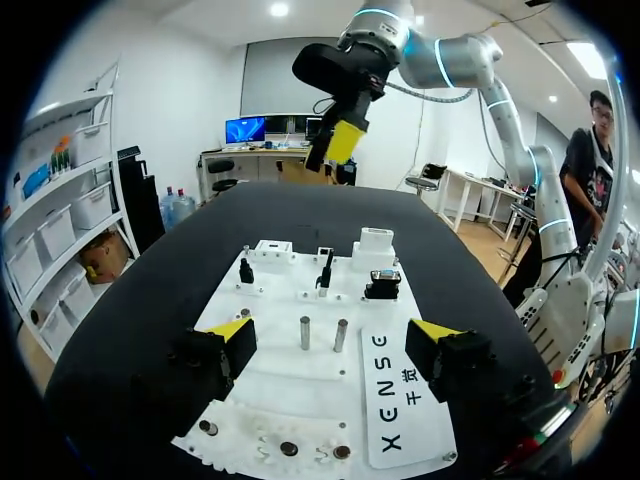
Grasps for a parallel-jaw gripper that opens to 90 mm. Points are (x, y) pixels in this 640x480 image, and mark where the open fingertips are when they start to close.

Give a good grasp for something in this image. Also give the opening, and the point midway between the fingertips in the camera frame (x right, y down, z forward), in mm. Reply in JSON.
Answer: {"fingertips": [[345, 291], [412, 295]], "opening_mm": 83, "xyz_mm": [59, 58, 238]}

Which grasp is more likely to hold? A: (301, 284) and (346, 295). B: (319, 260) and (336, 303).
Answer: A

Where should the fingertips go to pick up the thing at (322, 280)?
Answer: [[309, 284], [337, 285]]

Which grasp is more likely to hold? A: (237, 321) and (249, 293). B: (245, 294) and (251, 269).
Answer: B

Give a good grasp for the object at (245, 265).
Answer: [[245, 292], [256, 271]]

